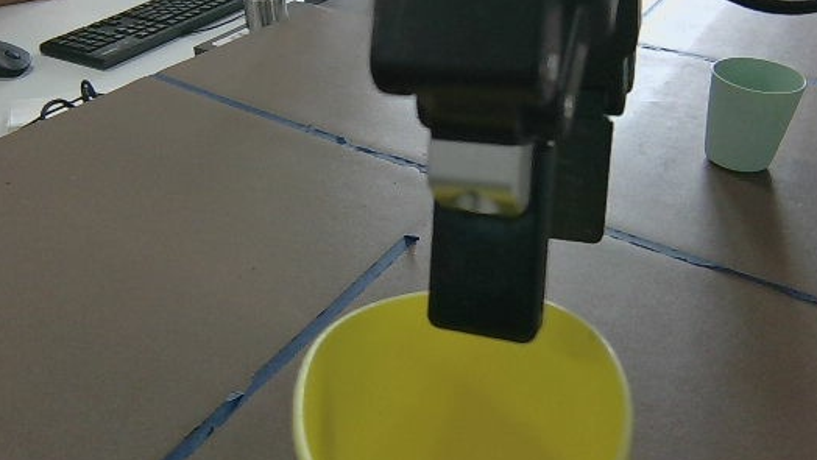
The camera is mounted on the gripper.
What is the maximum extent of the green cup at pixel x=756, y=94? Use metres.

That's around 0.100 m.

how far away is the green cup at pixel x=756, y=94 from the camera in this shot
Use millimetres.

Its depth is about 590 mm.

